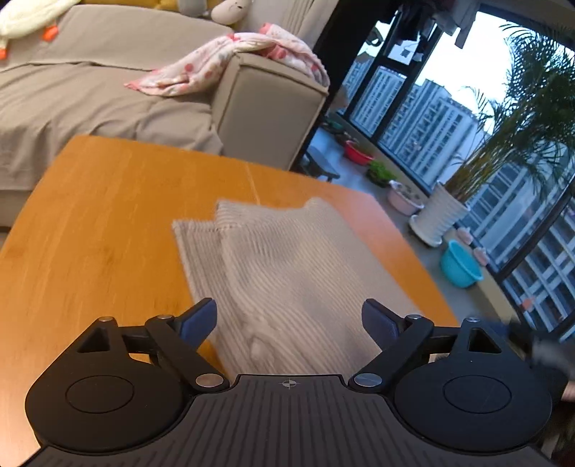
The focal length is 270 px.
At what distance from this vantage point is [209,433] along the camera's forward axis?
0.136 ft

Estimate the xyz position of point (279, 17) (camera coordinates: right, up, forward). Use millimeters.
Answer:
(-37, 1016, 936)

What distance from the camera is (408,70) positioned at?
225.3cm

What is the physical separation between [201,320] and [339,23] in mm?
1165

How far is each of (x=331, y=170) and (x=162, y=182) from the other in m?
1.234

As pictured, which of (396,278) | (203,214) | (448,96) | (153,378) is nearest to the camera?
(153,378)

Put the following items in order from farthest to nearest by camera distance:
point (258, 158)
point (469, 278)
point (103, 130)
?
point (469, 278), point (258, 158), point (103, 130)

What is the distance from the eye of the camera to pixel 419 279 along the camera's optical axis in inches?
14.26

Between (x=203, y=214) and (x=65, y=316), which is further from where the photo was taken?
(x=203, y=214)

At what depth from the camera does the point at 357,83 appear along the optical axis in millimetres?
2955

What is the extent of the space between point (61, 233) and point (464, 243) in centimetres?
216.1

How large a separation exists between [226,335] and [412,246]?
5.797 ft

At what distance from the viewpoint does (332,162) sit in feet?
7.279

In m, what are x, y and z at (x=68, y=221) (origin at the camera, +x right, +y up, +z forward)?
(-0.196, 0.014, 0.181)

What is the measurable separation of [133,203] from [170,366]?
0.706ft

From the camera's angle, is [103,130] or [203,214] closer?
[203,214]

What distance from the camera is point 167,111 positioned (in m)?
0.577

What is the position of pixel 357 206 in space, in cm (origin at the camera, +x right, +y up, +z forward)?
(11.8, 5.2, 44.4)

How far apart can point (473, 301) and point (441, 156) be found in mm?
1358

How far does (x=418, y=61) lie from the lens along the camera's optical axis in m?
2.108

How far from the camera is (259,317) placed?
17.0 cm

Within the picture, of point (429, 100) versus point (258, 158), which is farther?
point (429, 100)

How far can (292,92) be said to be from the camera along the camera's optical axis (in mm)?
572
